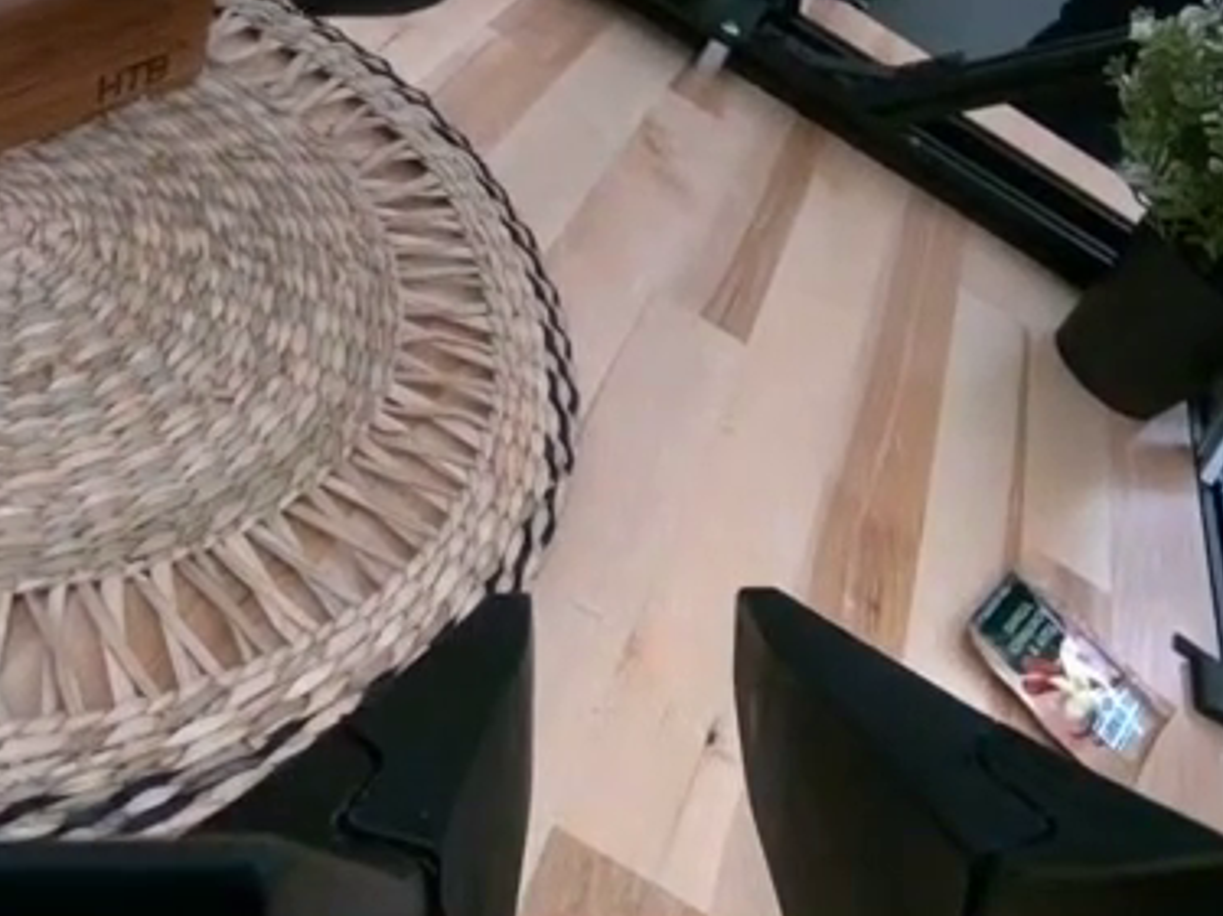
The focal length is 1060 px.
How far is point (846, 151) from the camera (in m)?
0.570
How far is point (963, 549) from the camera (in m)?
0.401
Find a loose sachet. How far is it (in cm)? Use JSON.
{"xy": [1061, 663], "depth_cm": 37.4}
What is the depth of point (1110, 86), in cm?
50.5
